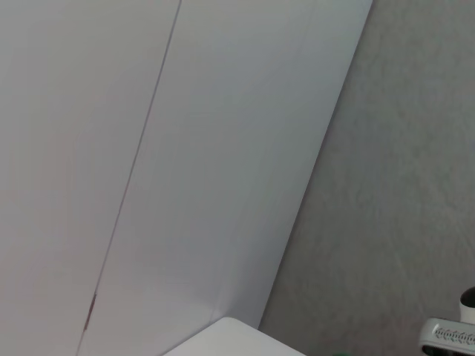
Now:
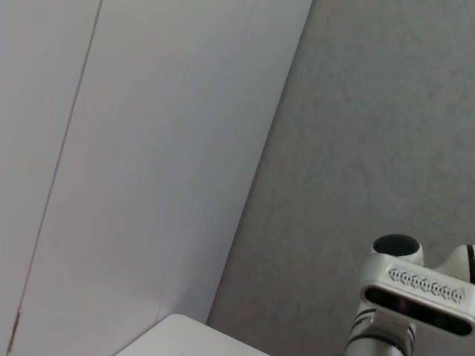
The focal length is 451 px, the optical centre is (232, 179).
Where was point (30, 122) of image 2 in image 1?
[114, 126]
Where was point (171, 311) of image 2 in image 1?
[224, 315]
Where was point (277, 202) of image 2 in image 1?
[328, 216]
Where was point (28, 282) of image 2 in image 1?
[104, 267]
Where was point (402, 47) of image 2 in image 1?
[457, 63]
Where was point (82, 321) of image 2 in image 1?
[146, 311]
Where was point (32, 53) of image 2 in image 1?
[118, 66]
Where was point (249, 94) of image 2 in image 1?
[302, 109]
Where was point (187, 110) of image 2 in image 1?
[244, 121]
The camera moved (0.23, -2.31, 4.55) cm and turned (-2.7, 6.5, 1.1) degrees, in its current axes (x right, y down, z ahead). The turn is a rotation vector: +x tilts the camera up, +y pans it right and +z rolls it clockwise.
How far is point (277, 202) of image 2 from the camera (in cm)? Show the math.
In image 1: (328, 216)
Lens distortion: small
Corrected for the turn = (328, 216) rotated by (2.7, -6.5, -1.1) degrees = (276, 193)
Shift in y = 193 - 202 = -9 px, too small to triangulate
Estimated depth ≈ 114.8 cm
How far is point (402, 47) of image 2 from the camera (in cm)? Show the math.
In image 1: (457, 63)
Lens distortion: small
Corrected for the turn = (457, 63) rotated by (2.7, -6.5, -1.1) degrees = (396, 42)
Shift in x = 396 - 402 = -6 px, too small to triangulate
Estimated depth ≈ 104.0 cm
